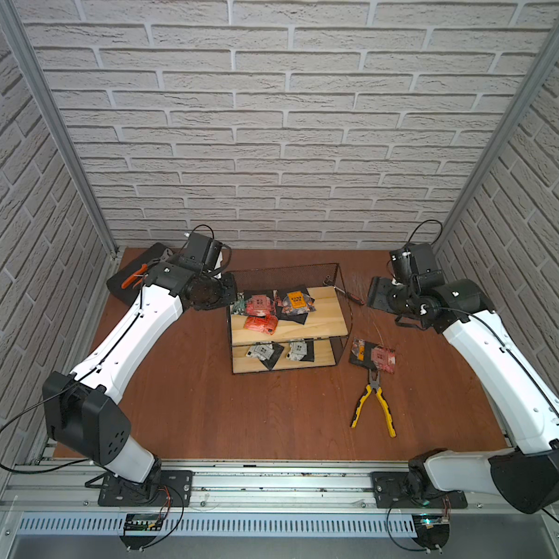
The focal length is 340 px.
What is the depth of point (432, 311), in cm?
50.4
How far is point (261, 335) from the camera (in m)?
0.821
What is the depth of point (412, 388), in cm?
91.3
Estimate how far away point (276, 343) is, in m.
0.960
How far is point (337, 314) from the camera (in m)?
0.862
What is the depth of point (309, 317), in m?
0.852
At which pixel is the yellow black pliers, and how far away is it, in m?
(373, 375), 0.923 m
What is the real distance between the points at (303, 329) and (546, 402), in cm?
48.4
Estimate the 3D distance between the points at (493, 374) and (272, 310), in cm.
48.9
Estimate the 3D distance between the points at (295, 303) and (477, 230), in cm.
63.8
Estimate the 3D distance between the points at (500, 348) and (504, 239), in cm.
61.2
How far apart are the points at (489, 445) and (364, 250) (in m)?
0.683
